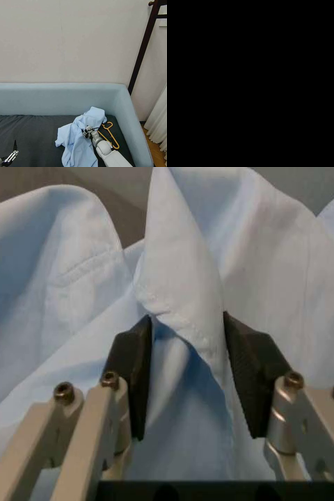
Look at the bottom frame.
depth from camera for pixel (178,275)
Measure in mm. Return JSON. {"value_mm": 134}
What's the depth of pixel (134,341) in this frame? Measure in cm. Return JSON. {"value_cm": 11.1}
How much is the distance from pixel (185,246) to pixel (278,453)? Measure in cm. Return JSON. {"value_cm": 9.7}
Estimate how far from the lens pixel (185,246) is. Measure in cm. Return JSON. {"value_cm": 14.0}
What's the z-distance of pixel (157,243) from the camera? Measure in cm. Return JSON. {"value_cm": 14.0}
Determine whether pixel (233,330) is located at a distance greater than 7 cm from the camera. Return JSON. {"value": true}
